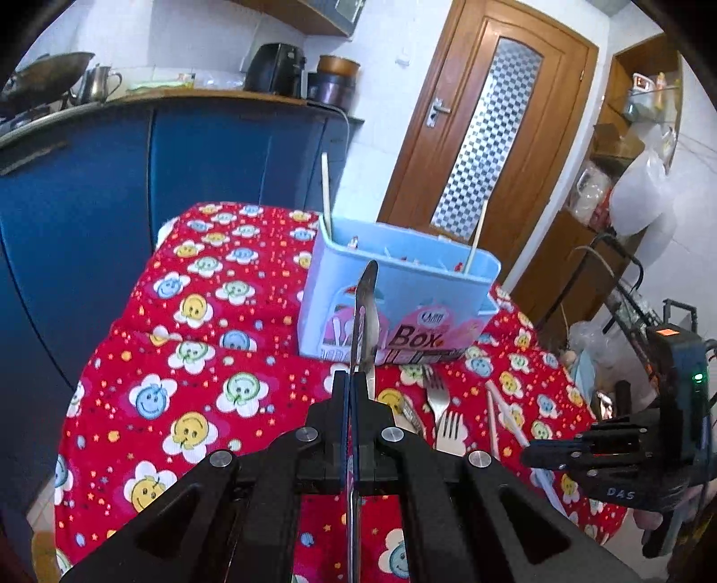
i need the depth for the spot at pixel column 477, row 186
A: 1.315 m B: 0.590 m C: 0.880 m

A

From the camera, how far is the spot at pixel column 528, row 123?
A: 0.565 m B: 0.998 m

B

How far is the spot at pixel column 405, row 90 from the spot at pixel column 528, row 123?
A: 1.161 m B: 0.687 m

B

